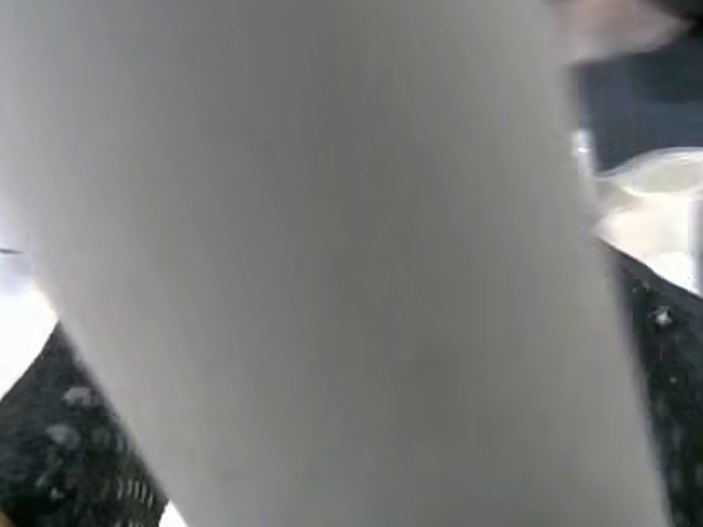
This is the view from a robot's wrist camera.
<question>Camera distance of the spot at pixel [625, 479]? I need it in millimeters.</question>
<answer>66mm</answer>
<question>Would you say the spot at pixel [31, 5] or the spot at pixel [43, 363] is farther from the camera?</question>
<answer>The spot at pixel [43, 363]</answer>
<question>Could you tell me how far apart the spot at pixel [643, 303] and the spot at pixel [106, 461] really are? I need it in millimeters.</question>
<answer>57mm</answer>
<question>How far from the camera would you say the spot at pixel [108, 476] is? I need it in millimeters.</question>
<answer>64mm</answer>
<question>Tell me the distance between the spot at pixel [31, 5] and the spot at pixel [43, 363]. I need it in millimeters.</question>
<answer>37mm</answer>
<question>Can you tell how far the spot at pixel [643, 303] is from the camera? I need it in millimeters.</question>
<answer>75mm</answer>
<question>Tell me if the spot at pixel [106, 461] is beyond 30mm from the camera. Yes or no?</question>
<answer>Yes</answer>
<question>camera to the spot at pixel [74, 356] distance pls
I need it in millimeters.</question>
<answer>68mm</answer>
